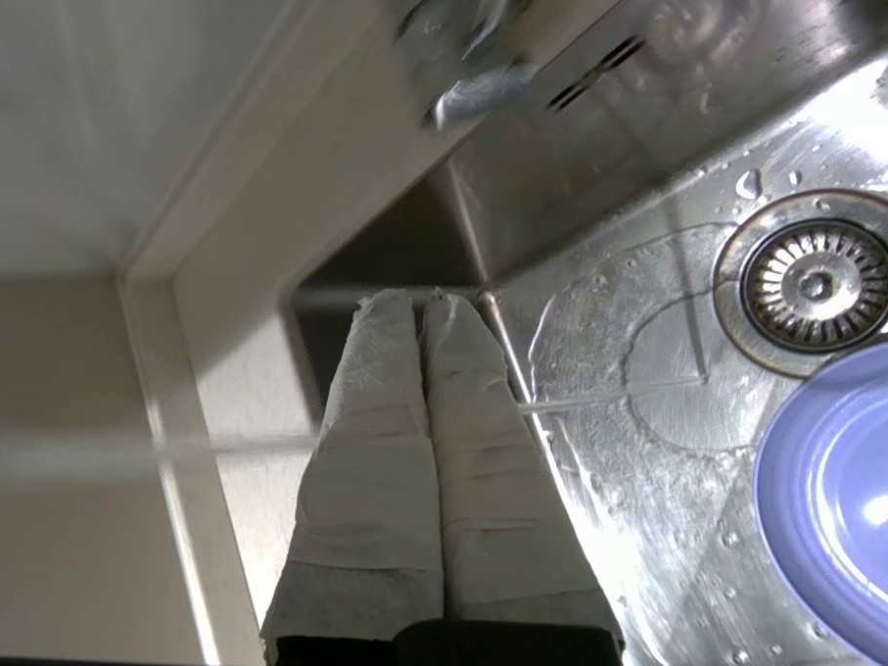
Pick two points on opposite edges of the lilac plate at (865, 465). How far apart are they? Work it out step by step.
True span ≈ 18.7 cm
Edge pixels: (865, 350), (865, 655)
Span in pixels = 655 - 350 = 305 px
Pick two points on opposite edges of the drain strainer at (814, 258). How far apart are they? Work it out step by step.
True span ≈ 9.9 cm
Edge pixels: (789, 197), (852, 346)
Span in pixels = √((852 - 789)² + (346 - 197)²) = 162 px
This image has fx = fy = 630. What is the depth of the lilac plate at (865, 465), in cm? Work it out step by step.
Depth = focal length · true span / span in pixels = 630 · 18.7 / 305 = 38.6 cm
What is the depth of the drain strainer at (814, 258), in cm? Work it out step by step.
Depth = focal length · true span / span in pixels = 630 · 9.9 / 162 = 38.5 cm
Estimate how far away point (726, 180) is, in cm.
42.1
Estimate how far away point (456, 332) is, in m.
0.11
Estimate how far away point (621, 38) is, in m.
0.29
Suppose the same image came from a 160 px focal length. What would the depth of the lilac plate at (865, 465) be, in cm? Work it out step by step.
Depth = focal length · true span / span in pixels = 160 · 18.7 / 305 = 9.8 cm
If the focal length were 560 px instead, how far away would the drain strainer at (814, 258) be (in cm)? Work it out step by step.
Depth = focal length · true span / span in pixels = 560 · 9.9 / 162 = 34.2 cm
